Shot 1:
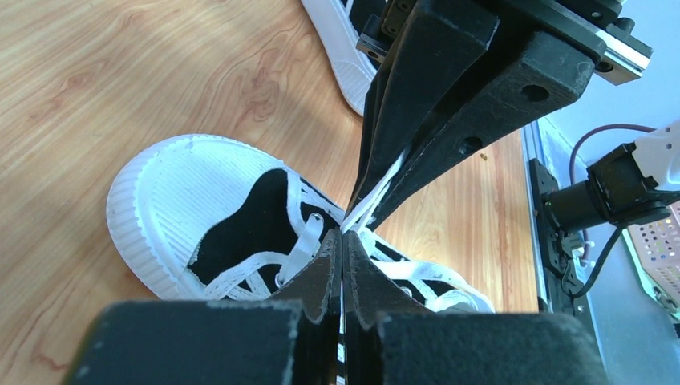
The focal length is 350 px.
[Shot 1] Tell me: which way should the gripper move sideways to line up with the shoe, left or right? left
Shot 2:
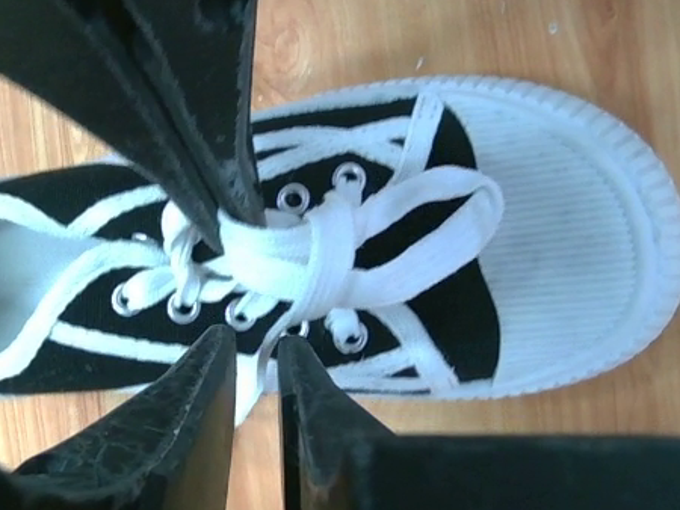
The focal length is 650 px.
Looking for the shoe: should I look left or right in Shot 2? left
